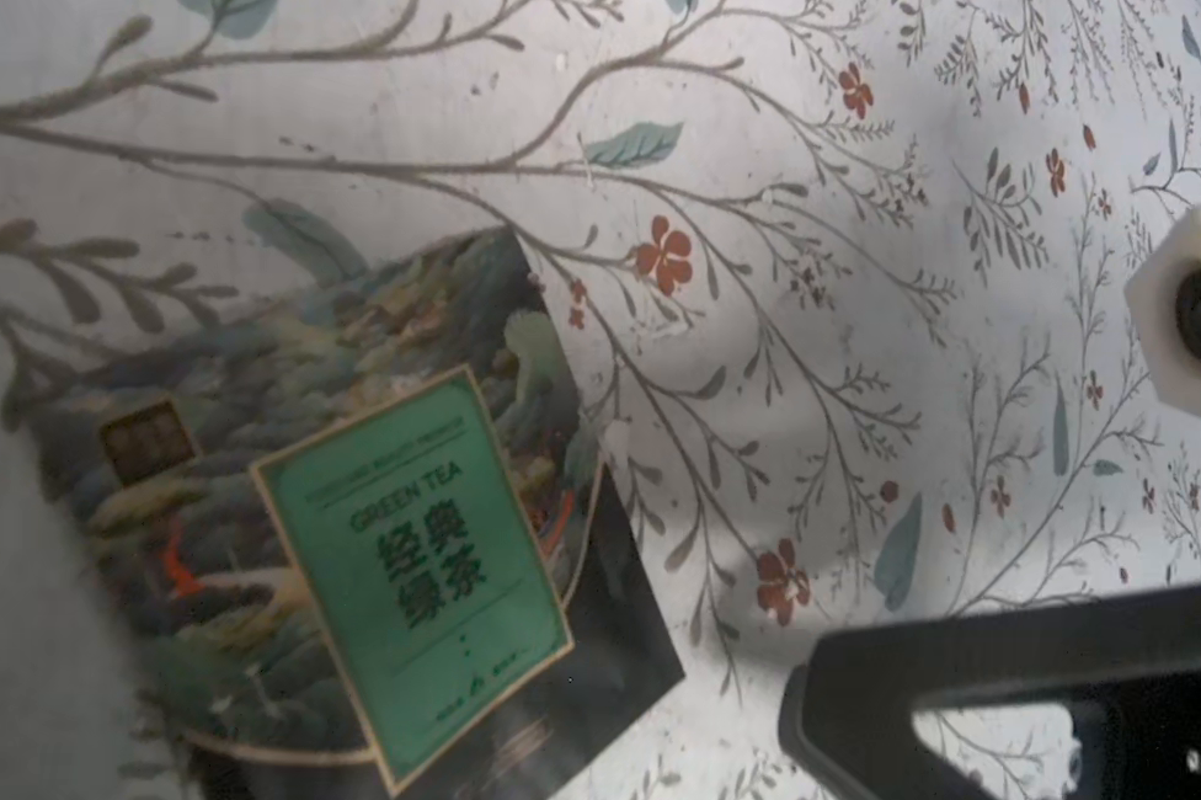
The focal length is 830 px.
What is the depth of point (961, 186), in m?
0.262
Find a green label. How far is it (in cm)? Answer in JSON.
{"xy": [395, 507], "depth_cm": 12.9}
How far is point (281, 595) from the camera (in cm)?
11.8
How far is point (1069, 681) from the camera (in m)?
0.111
